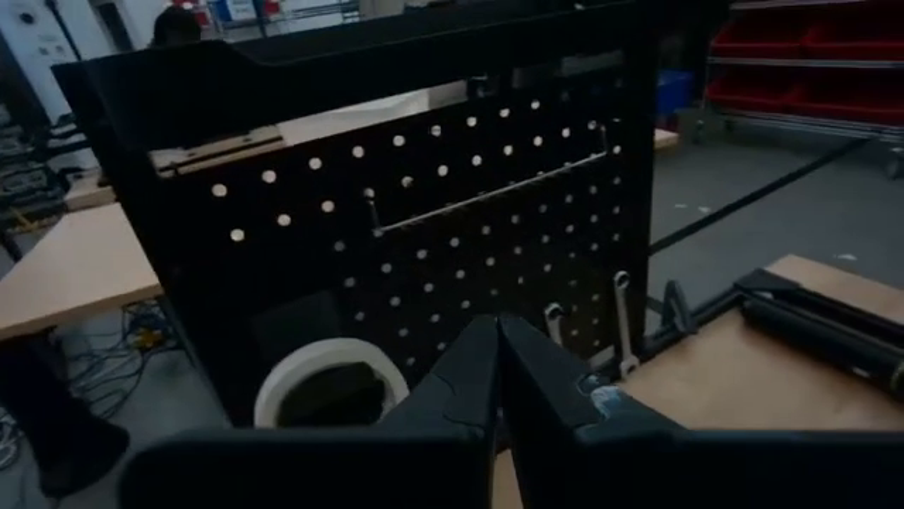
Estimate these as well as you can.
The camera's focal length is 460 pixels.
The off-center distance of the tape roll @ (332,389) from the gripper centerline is 3 in to the left.
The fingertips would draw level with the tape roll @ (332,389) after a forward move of 6 in.
